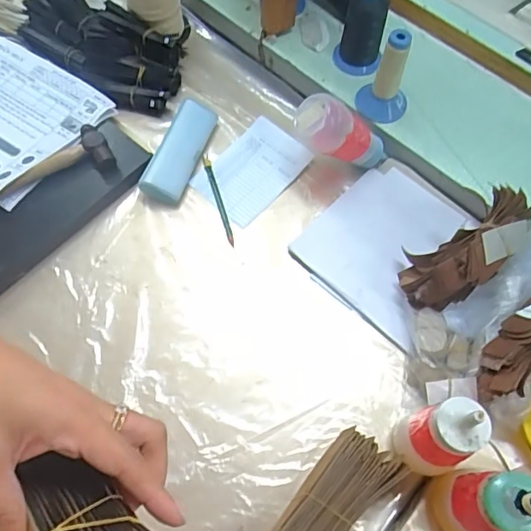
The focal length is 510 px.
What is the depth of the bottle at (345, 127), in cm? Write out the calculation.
Endpoints: (300, 104), (375, 165)
Physical size: about 12.3 cm
Apparent size = sqrt((375 - 300)^2 + (165 - 104)^2) = 97 px
Depth = focal length * physical size / apparent size = 510 * 12.3 / 97 = 64.7 cm
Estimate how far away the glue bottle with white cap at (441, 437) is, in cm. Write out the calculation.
Endpoints: (397, 458), (486, 412)
Physical size: about 9.1 cm
Apparent size = sqrt((486 - 397)^2 + (458 - 412)^2) = 100 px
Depth = focal length * physical size / apparent size = 510 * 9.1 / 100 = 46.4 cm
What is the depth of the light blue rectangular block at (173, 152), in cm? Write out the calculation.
Endpoints: (202, 104), (154, 200)
Physical size: about 14.4 cm
Apparent size = sqrt((202 - 154)^2 + (200 - 104)^2) = 107 px
Depth = focal length * physical size / apparent size = 510 * 14.4 / 107 = 68.6 cm
